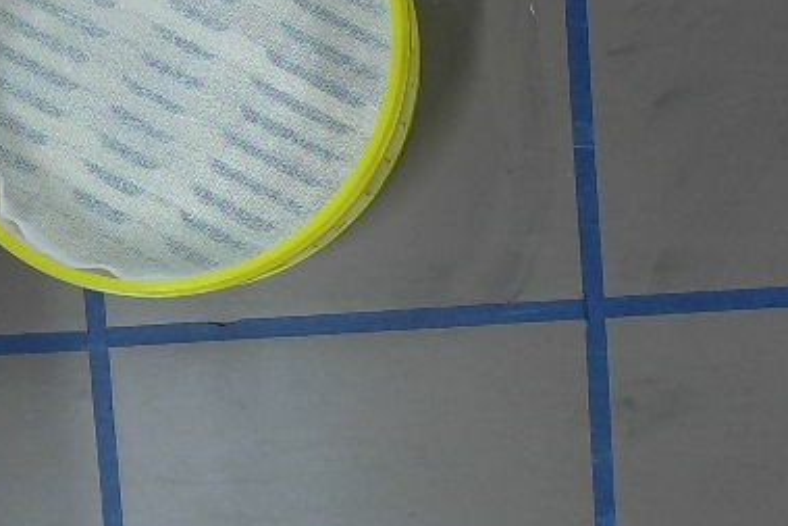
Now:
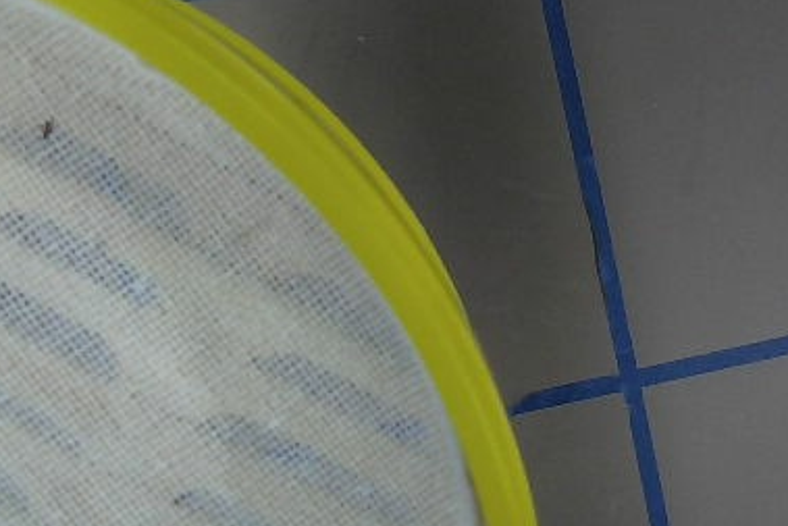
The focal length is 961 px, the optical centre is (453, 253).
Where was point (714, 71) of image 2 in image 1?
out of view
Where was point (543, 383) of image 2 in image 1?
out of view
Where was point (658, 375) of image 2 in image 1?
out of view
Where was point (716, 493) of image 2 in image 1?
out of view
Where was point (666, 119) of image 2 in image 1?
out of view
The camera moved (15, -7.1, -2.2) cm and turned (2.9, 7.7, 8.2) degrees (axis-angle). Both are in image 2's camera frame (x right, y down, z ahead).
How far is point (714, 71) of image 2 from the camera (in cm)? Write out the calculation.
Match in image 1: out of view, so can't triangulate
Estimated depth ~ 50.1 cm
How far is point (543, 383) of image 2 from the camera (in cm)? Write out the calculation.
Match in image 1: out of view, so can't triangulate
Estimated depth ~ 49.8 cm
